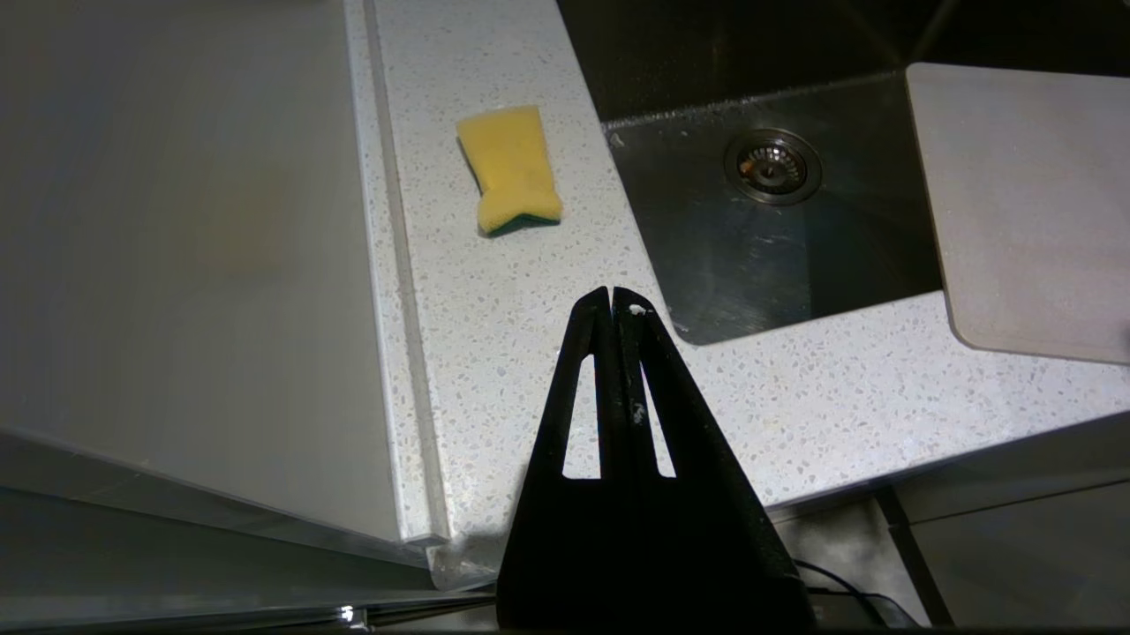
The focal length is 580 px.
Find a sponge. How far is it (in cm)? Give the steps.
Pixel: (510, 167)
Edge pixels: (475, 179), (549, 161)
Size in pixels = sqrt((549 - 475)**2 + (179 - 161)**2) = 76 px
Actual size ~ 5.1 cm
Depth = focal length * actual size / size in pixels = 580 * 5.1 / 76 = 38.9 cm
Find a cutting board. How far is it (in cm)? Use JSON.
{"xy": [1025, 204], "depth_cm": 39.9}
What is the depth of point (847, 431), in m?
0.328
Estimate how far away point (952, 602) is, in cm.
91.6
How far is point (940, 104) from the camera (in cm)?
43.8
